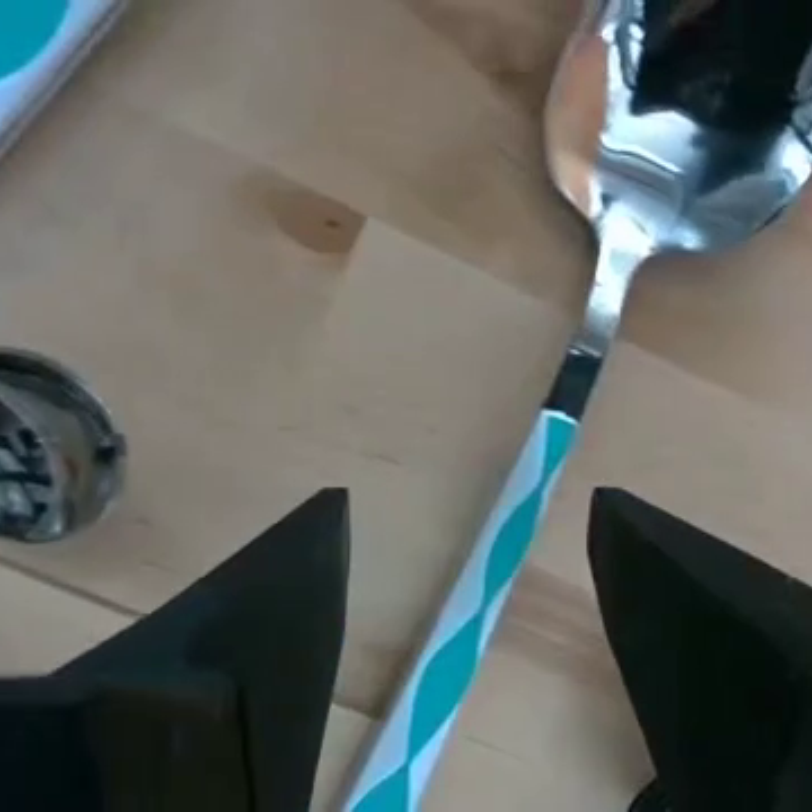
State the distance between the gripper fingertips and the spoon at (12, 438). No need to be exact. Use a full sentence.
The spoon at (12, 438) is located 7 cm from the end effector's fingertips.
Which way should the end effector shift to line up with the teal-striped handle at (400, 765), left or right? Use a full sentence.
Relative to the gripper, the teal-striped handle at (400, 765) is on the left.
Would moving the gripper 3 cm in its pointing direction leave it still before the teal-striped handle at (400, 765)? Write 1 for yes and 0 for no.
0
